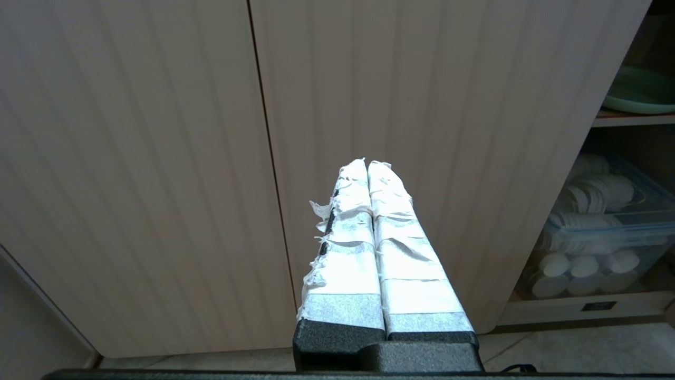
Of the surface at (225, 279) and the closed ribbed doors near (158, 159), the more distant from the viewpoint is the surface at (225, 279).
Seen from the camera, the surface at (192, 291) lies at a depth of 60.2 centimetres.
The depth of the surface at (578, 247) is 68.2 centimetres.
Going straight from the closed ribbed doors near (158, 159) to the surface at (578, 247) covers 76.5 centimetres.
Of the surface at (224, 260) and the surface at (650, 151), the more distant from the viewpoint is the surface at (650, 151).
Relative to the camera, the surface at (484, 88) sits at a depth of 40.3 centimetres.
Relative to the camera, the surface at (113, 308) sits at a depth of 62.8 centimetres.
